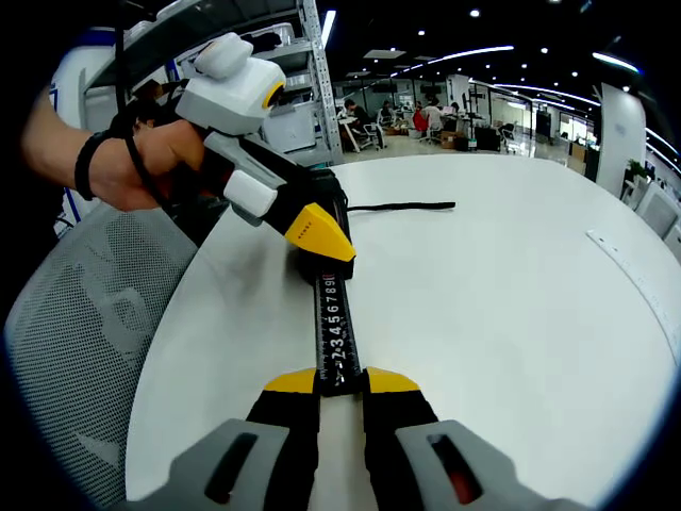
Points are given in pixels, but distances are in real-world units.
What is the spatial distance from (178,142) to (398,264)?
20.6 centimetres

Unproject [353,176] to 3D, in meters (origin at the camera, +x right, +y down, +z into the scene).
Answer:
(0.020, -0.177, 0.436)

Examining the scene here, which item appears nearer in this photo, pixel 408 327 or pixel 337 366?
pixel 337 366

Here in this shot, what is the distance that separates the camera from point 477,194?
1.008ft

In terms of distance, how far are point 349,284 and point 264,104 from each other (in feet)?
0.52

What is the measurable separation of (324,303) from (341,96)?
20.837ft

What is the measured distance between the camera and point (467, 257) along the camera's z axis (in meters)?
0.20

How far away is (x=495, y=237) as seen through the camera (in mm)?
213

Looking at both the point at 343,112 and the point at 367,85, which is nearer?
the point at 343,112

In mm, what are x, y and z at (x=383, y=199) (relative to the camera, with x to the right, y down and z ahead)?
(58, -94, 322)

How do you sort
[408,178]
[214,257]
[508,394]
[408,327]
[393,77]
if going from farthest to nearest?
[393,77]
[408,178]
[214,257]
[408,327]
[508,394]

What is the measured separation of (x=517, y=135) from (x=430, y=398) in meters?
6.14

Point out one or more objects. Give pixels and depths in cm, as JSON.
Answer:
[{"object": "case", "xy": [332, 203], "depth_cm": 17.2}]

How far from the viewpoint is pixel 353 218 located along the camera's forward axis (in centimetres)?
28.5

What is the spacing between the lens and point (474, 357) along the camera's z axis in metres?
0.12

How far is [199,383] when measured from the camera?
0.13 m

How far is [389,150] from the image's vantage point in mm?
3912

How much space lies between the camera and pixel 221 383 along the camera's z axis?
5.08 inches
